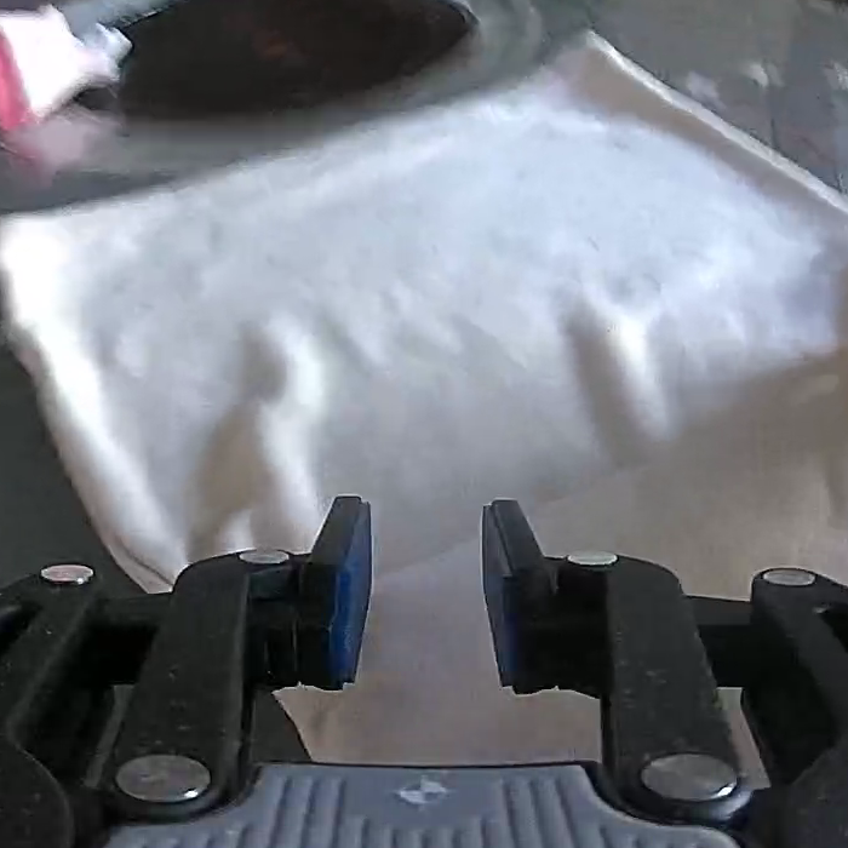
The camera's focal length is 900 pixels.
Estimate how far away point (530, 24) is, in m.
0.488
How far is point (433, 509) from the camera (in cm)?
21.7
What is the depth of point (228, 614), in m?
0.090
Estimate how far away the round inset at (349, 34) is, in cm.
50.8
